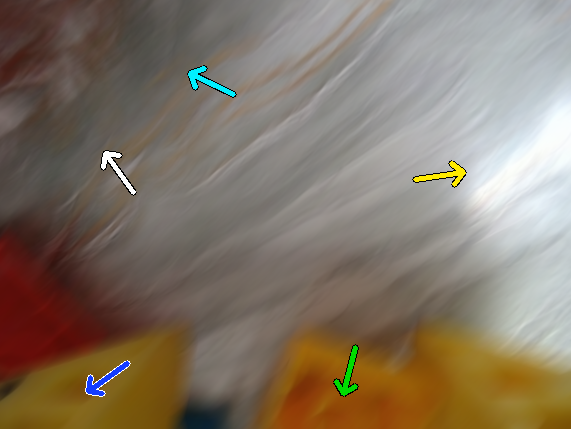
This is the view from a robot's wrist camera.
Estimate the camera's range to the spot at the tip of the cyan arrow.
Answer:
3.0 inches
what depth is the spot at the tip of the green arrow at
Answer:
3.0 inches
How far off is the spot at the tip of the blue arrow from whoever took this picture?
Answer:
2.8 inches
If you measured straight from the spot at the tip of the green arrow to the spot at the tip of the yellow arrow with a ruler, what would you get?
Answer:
2.1 inches
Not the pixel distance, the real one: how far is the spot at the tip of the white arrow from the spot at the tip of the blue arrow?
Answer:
2.1 inches
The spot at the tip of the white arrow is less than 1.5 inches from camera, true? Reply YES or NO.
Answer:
NO
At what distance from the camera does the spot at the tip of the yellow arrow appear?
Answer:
3.0 inches
